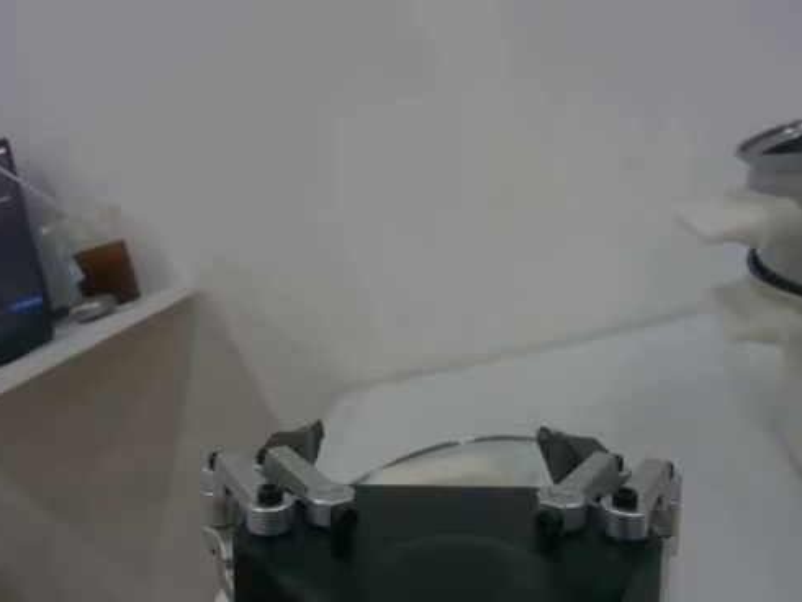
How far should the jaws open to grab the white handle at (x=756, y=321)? 30 mm
